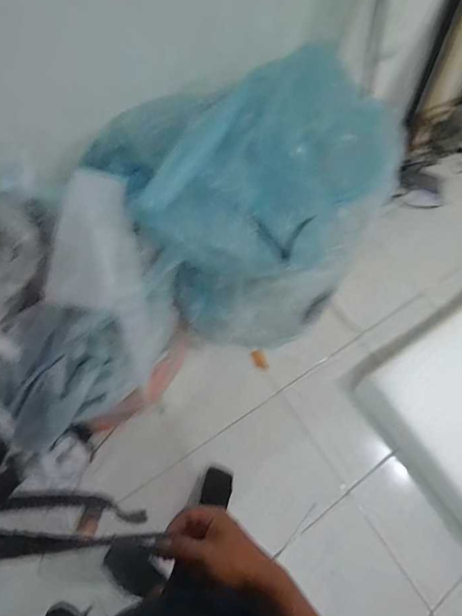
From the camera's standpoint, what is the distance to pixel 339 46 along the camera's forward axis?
102.1cm

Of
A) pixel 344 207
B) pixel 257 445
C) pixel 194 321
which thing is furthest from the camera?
pixel 257 445

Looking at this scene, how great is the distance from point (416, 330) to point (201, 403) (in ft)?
2.990

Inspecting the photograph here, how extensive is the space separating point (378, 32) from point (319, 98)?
0.416m

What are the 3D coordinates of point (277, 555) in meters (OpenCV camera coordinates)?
(0.144, 0.771, 1.171)

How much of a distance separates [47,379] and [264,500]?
82.0 cm

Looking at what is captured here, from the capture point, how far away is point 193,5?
0.736 meters

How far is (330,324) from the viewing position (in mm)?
1512

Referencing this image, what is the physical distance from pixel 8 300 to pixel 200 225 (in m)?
0.422

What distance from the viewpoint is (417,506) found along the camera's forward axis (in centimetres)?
130.9

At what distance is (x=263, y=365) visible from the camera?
1391 millimetres

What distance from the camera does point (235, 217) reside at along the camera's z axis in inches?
33.30

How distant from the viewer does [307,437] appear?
52.21 inches

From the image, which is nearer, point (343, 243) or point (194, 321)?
point (343, 243)

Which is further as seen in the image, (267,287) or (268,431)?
(268,431)

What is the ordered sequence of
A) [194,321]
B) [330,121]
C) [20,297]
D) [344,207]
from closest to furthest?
[20,297] → [330,121] → [344,207] → [194,321]

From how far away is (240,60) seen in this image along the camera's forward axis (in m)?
0.877

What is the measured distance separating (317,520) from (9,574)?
0.927 m

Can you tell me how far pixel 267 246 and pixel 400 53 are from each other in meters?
0.870

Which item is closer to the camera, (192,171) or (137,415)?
(192,171)

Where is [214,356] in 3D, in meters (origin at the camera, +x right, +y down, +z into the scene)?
(-0.059, 0.173, 1.339)

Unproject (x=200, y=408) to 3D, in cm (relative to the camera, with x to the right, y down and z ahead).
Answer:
(-10.6, 34.8, 129.9)

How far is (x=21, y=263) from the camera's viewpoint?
76.1cm
